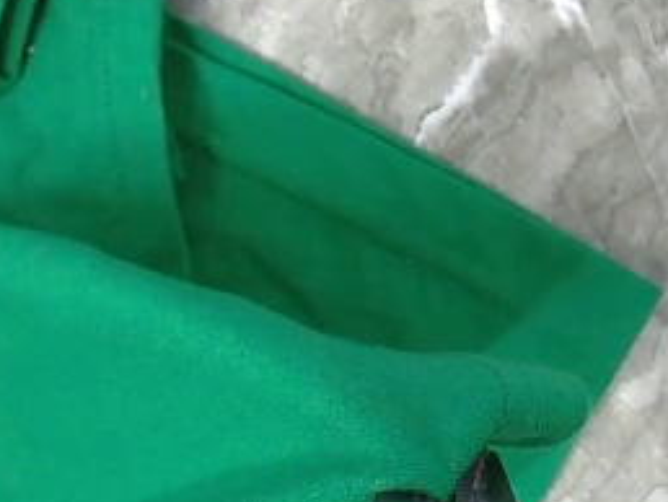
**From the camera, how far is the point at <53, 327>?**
about 23.6 cm

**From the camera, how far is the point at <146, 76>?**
about 25.3 cm

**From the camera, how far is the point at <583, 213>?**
about 22.5 cm

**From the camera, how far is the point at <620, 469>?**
about 22.3 cm

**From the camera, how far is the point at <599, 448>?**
about 22.5 cm

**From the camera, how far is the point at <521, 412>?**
about 18.9 cm

